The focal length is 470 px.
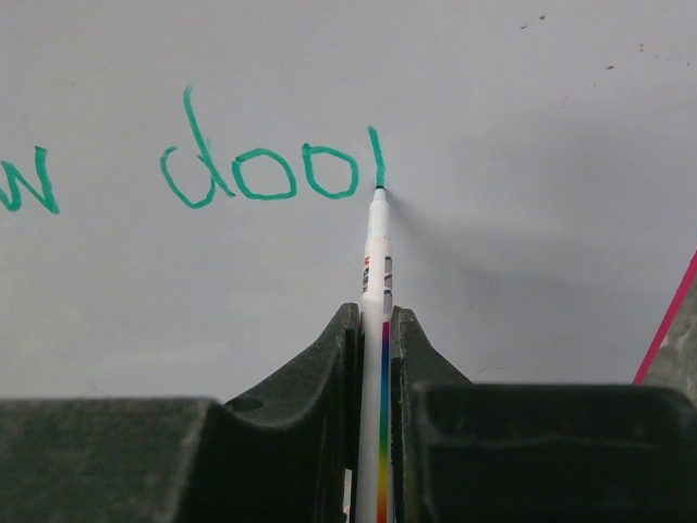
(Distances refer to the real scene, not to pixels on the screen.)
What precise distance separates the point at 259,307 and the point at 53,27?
13.2 centimetres

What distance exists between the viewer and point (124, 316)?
0.232 metres

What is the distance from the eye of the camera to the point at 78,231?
200 millimetres

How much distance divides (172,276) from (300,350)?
76 mm

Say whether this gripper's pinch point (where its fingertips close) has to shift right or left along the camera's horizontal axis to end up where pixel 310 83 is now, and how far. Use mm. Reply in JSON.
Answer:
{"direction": "left", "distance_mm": 23}

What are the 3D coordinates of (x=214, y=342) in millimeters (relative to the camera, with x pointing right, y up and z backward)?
(-67, -41, -248)

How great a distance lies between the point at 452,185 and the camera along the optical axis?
0.187 m

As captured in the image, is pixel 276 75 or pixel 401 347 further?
pixel 276 75

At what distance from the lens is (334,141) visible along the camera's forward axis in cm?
17.5

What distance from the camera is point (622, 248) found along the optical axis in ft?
0.686

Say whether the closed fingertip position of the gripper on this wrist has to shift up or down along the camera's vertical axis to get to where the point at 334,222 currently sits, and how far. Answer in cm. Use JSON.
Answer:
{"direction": "up", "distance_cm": 3.4}

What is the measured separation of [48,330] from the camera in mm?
236

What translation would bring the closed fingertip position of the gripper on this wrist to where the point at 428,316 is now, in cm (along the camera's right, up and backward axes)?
(3.1, -1.0, -9.0)

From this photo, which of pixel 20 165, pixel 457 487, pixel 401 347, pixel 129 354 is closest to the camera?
pixel 457 487

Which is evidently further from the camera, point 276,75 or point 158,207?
point 158,207

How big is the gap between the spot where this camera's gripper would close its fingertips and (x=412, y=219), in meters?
0.064

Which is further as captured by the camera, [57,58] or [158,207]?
[158,207]

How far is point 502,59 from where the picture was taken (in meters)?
0.153

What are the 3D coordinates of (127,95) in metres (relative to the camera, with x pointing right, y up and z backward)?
(-0.073, 0.055, -0.164)

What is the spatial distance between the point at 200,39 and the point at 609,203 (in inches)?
6.61

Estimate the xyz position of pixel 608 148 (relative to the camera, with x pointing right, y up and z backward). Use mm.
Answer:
(101, 44, -173)

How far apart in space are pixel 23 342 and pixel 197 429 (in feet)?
0.797

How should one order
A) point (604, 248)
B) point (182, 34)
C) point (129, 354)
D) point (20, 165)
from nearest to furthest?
point (182, 34) < point (20, 165) < point (604, 248) < point (129, 354)

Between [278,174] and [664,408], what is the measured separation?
0.544ft

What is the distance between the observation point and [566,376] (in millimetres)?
277

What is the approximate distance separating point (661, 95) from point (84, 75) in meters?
0.198

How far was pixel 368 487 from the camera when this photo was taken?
0.349 ft
